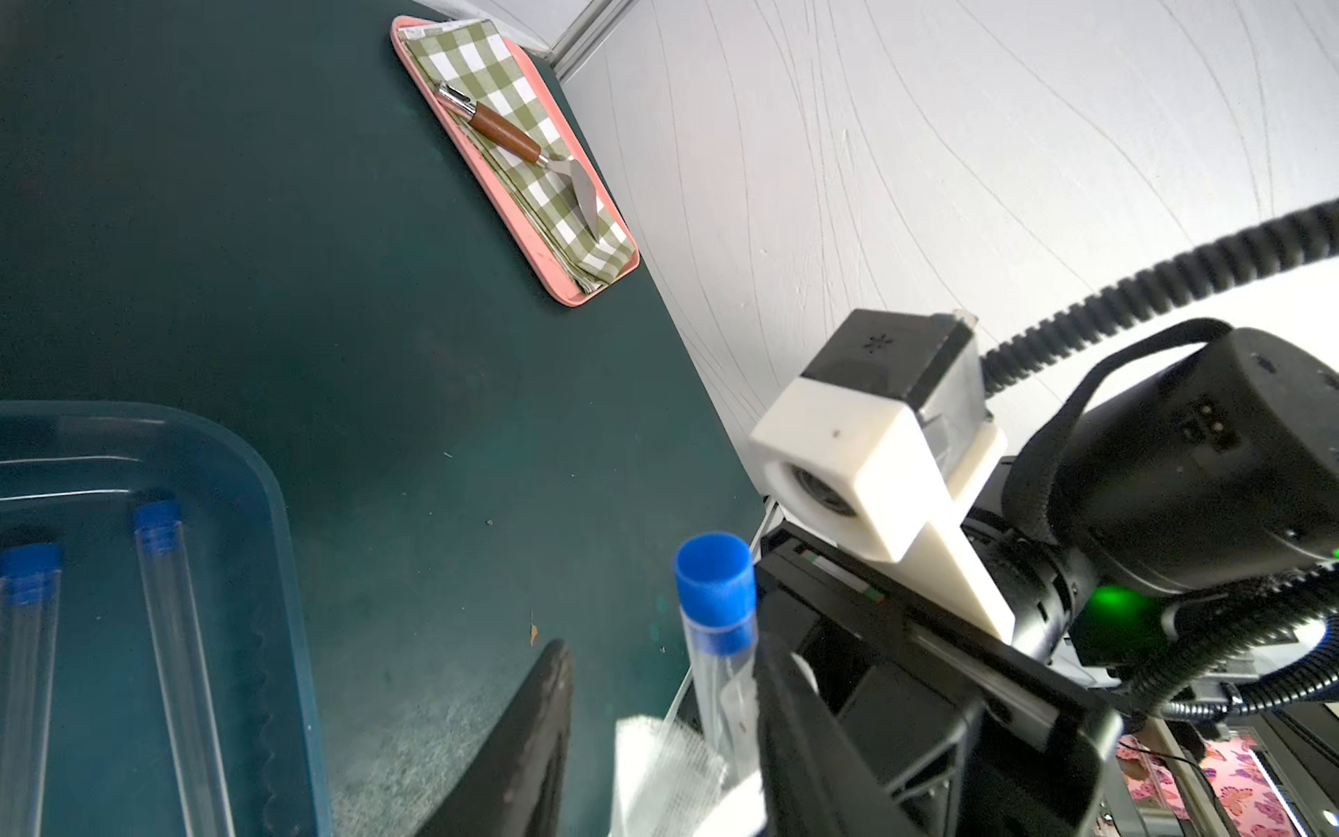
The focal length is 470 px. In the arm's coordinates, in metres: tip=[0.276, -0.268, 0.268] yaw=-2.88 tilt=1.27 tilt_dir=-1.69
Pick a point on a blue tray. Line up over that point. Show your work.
Blue tray: pixel (104, 739)
Where the gripper would land: (663, 668)
Gap right in the image ≈ -0.050 m
Gap up in the image ≈ -0.007 m
Image right, in the arm's axes = (cos(yaw), sin(yaw)) = (cos(-2.88), sin(-2.88)) = (-0.966, -0.259)
Image up, in the arm's axes = (-sin(yaw), cos(yaw)) = (0.259, -0.966)
Move = gap right × image right + gap up × image up = -0.050 × (-0.966, -0.259) + (-0.007) × (0.259, -0.966) = (0.046, 0.020) m
Goal = tip + move = (0.276, -0.268) + (0.046, 0.020) = (0.322, -0.248) m
Distance to move = √(0.046² + 0.020²) = 0.050 m
Lined up to begin with (within 0.02 m)? 0.050 ≥ 0.02, so no
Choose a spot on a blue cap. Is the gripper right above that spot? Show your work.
Blue cap: pixel (722, 582)
Where the gripper would land: (663, 668)
Gap right in the image ≈ -0.008 m (as if seen from straight overhead; perspective puts the point's pixel right of the landing spot)
Gap up in the image ≈ 0.010 m
Image right, in the arm's axes = (cos(yaw), sin(yaw)) = (cos(-2.88), sin(-2.88)) = (-0.966, -0.259)
Image up, in the arm's axes = (-sin(yaw), cos(yaw)) = (0.259, -0.966)
Move = gap right × image right + gap up × image up = -0.008 × (-0.966, -0.259) + 0.010 × (0.259, -0.966) = (0.010, -0.008) m
Goal = tip + move = (0.276, -0.268) + (0.010, -0.008) = (0.286, -0.276) m
Distance to move = √(0.010² + (-0.008)²) = 0.013 m
Lined up (within 0.02 m)? 0.013 < 0.02, so yes
